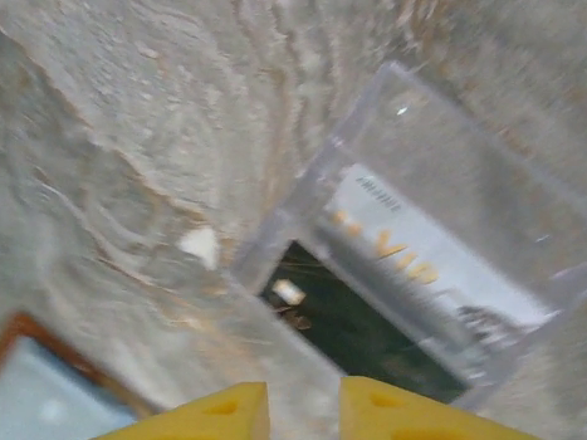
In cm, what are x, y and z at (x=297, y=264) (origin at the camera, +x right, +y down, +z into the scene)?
(0.2, 1.8, 19.7)

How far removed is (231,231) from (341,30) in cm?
11.3

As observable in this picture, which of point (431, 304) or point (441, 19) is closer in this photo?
point (431, 304)

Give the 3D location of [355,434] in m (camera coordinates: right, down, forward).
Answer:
(0.009, 0.031, 0.072)

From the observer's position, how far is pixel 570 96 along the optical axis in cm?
22.4

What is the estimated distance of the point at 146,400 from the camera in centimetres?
23.8

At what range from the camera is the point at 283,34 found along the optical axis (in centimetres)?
24.5

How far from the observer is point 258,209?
23.9cm

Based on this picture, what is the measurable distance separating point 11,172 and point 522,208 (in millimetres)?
256

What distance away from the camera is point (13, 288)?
9.94 inches

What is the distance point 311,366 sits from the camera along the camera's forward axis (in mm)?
229

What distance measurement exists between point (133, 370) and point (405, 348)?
13.5 cm

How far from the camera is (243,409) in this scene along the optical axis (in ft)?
0.26

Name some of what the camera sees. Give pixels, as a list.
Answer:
- clear plastic rack (524, 204)

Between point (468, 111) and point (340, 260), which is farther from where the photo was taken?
point (468, 111)

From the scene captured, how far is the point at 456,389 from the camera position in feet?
0.59

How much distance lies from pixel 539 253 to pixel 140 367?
0.641 ft

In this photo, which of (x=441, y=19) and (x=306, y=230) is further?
(x=441, y=19)
